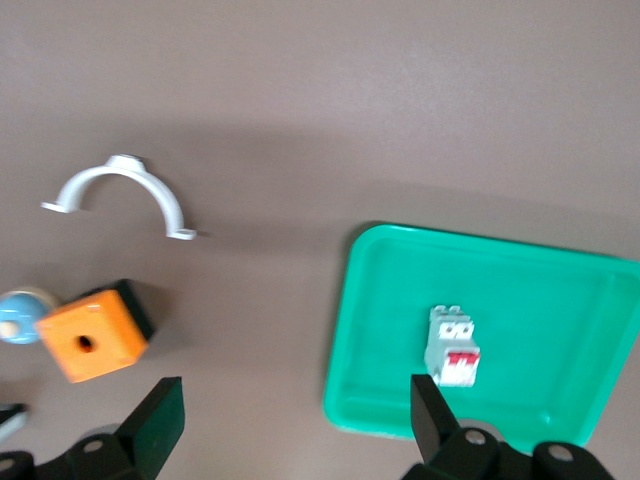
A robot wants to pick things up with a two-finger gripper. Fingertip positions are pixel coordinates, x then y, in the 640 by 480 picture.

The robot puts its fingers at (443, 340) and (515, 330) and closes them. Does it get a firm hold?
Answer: No

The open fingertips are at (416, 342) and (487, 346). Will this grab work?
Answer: Yes

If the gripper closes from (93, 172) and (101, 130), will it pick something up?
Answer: No

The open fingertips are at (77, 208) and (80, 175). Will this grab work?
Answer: No

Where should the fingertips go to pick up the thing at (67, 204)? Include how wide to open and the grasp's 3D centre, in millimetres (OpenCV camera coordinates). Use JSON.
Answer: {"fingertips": [[127, 183], [130, 144]], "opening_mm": 41, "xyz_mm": [-200, -80, 397]}

